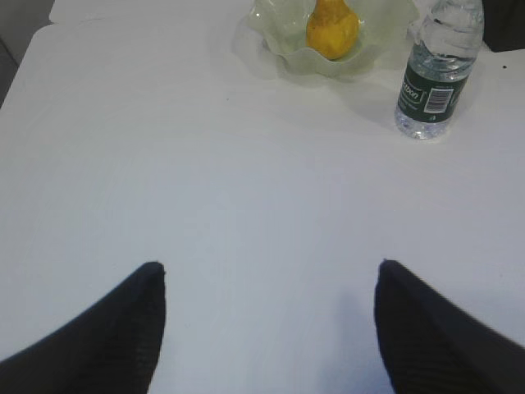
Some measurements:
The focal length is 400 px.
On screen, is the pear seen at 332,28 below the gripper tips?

No.

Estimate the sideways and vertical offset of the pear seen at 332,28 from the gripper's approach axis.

Move 8.0 cm to the right and 7.2 cm up.

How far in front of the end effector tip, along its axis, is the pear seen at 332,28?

Around 42.6 cm to go.

